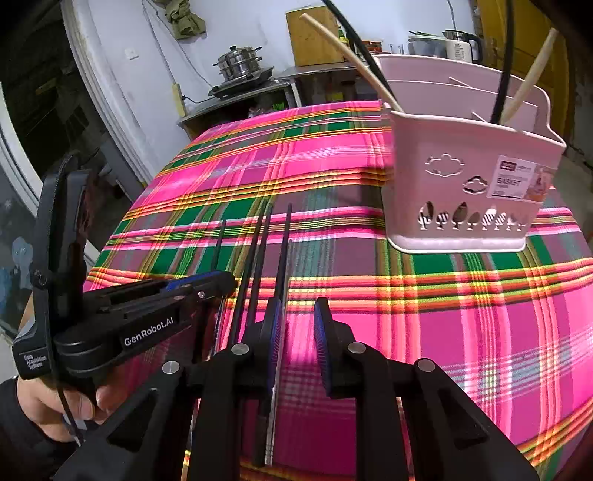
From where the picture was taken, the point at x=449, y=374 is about 103 millimeters away.
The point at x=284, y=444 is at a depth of 104 millimeters.
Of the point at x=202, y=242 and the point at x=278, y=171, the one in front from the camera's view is the point at x=202, y=242.
